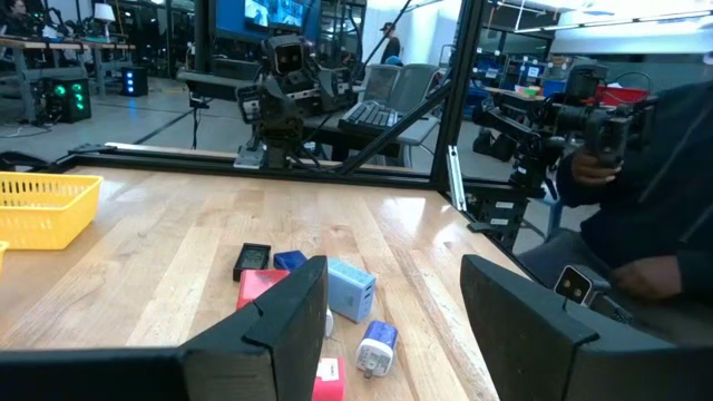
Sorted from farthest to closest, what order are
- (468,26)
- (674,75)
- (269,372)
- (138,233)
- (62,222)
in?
(674,75) → (468,26) → (138,233) → (62,222) → (269,372)

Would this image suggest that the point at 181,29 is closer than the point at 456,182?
No

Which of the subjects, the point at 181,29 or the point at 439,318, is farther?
the point at 181,29

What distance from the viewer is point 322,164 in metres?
0.812

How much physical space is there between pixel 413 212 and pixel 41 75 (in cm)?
444.1

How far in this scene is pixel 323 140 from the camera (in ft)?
3.275

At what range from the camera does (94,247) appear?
1.383 ft

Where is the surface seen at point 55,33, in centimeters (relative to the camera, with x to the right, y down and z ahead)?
(-301.7, -169.5, 354.7)

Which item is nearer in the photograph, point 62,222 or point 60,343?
point 60,343

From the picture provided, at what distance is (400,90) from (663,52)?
315.4 cm

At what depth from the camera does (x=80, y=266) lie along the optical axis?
0.385 m

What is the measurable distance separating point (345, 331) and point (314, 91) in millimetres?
377

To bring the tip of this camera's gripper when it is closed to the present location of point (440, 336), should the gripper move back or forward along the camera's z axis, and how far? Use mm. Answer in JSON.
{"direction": "forward", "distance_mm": 248}

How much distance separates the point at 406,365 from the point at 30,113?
462.2cm

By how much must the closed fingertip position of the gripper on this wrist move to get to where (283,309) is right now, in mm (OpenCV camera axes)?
(-25, 2, -38)

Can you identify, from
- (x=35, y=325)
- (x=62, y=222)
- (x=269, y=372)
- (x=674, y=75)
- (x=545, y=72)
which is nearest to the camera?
(x=269, y=372)

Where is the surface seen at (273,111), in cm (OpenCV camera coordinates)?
(-12.8, -13.8, 53.5)

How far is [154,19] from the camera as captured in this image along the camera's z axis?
13.634ft

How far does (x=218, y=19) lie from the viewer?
1.034 m

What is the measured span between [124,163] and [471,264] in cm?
75.4

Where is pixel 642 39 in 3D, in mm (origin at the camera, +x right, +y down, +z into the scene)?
(2758, -1614, 3488)

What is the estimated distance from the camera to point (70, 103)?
11.610 feet

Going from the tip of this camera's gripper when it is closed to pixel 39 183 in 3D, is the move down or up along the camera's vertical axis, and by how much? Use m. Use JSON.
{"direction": "up", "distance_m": 0.047}

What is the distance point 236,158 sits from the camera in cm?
75.5

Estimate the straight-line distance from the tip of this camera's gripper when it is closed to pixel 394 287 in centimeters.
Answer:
33.2

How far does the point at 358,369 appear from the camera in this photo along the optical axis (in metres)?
0.306

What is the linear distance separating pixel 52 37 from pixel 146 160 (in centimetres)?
413.6
